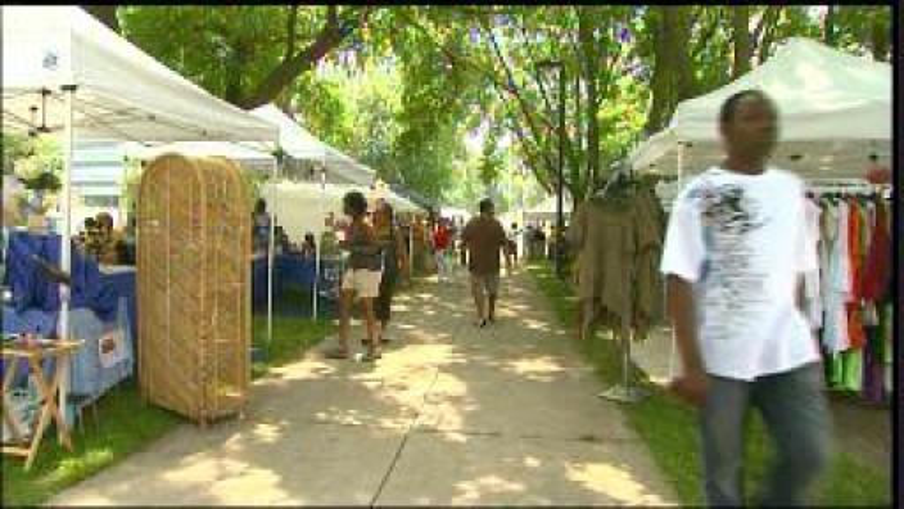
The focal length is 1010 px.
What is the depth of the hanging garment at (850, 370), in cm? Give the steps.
Endpoints: (852, 349), (854, 391)
Real span ≈ 27.9 cm
Apparent span = √((854 − 852)² + (391 − 349)²) = 42 px
Distance = focal length × real span / apparent span = 1010 × 27.9 / 42 = 670.9 cm
